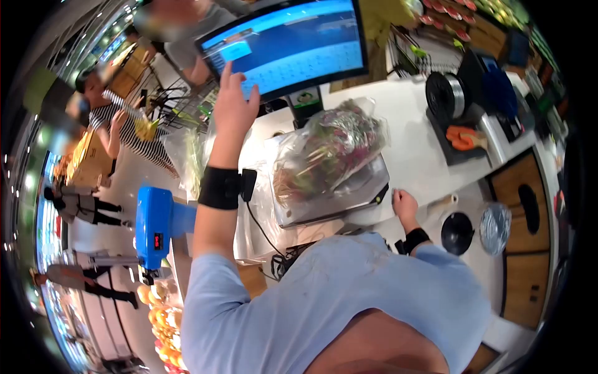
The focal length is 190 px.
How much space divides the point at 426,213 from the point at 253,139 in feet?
4.757

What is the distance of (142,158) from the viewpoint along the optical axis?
105.7 cm

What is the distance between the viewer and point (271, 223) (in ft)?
2.209

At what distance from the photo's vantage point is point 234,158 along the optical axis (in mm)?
351

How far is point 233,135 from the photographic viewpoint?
0.332 meters

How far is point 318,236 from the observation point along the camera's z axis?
654 mm

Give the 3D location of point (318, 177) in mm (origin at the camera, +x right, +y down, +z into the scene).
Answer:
(78, -14, 485)

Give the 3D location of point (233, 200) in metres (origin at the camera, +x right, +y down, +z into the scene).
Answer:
(-0.109, 0.034, 0.377)

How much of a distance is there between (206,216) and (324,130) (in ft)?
1.114

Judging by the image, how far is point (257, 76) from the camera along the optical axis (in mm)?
406

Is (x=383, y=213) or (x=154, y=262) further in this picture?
(x=383, y=213)

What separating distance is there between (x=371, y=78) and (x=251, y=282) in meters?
1.415

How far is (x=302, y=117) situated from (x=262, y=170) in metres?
0.252

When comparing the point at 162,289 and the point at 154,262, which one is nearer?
the point at 154,262

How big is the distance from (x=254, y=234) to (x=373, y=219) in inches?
17.60

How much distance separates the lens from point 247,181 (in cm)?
39.6

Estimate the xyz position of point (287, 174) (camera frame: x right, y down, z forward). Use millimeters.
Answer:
(-1, -23, 493)

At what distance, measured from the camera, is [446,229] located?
44.33 inches

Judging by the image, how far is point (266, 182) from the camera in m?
0.726

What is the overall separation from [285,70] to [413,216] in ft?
1.872
